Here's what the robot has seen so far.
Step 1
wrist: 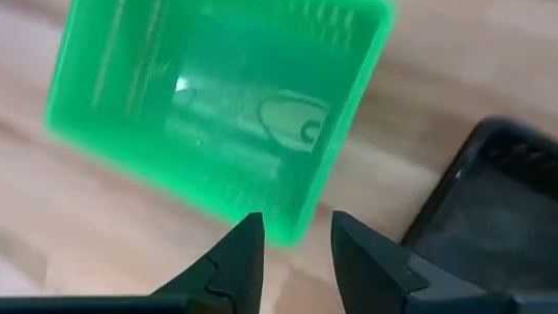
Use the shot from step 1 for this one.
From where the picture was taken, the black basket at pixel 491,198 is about 19.5 centimetres away.
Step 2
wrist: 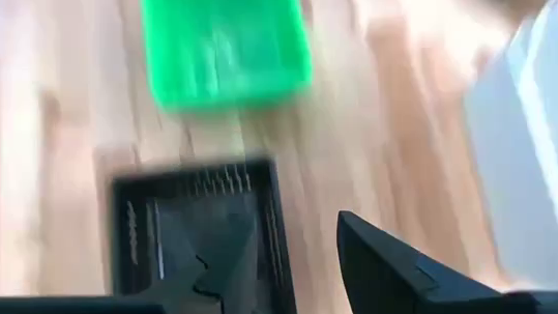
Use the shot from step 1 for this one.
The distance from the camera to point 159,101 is 23.8 centimetres.
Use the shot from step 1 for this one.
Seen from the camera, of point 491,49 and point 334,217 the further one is point 491,49.
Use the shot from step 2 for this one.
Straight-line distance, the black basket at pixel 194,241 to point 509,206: 23.8 centimetres.
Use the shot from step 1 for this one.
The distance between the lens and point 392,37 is 20.3 centimetres.
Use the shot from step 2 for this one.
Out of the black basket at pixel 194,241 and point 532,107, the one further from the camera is the black basket at pixel 194,241.
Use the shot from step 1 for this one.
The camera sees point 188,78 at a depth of 23.3 centimetres.
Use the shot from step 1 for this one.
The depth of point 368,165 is 21.1 centimetres.
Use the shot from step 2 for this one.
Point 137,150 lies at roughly 28.2 centimetres from the camera.
